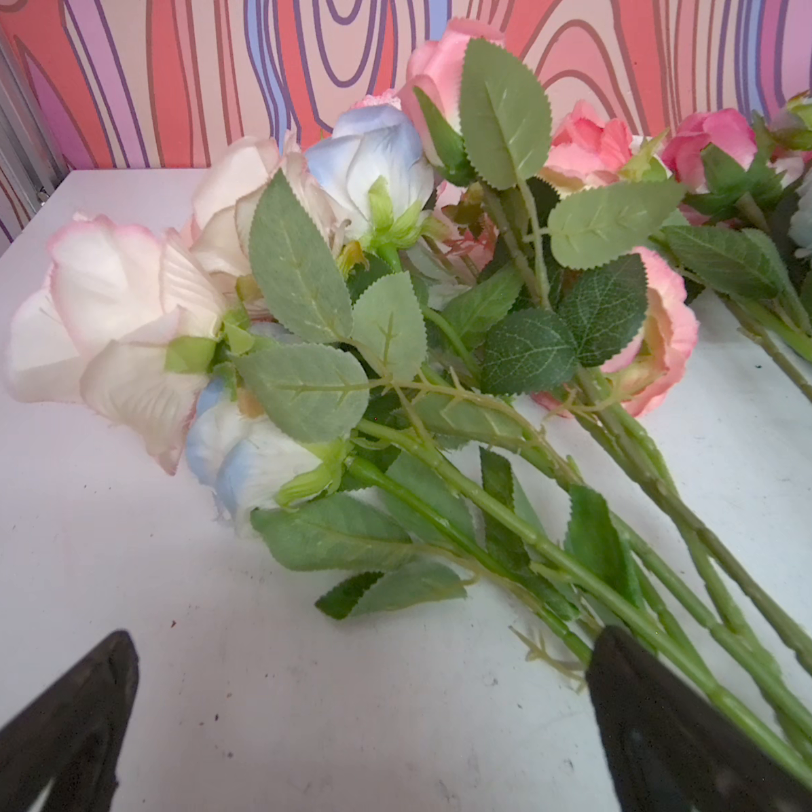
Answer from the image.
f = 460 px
Question: Give me the side offset to the pink bloom seen at (719, 128), measured from the fingertips. Tell me briefly.
Answer: Best guess: 221 mm right.

Question: Sideways adjustment for the bud seen at (810, 120)? Tell me briefly.
Answer: For the bud seen at (810, 120): 261 mm right.

Question: Homework: given the wrist camera view, must the robot's hand move up or down to point directly at the pink bloom seen at (719, 128)? Tell me briefly.
Answer: Move the hand up.

